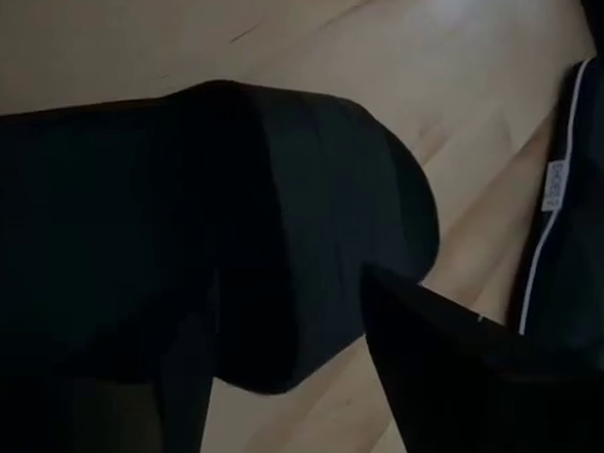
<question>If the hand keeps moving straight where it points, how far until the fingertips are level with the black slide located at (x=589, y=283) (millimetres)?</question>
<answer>159mm</answer>
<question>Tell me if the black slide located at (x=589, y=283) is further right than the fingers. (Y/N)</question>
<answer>Y</answer>
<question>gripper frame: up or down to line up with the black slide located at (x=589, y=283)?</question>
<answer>down</answer>
